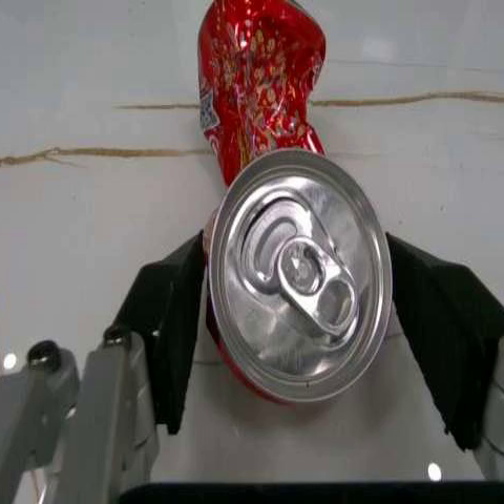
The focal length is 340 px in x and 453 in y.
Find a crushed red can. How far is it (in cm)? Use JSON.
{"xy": [260, 47], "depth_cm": 13.5}
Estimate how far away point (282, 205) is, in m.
0.12
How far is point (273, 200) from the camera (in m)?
0.12
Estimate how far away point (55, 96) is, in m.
0.19
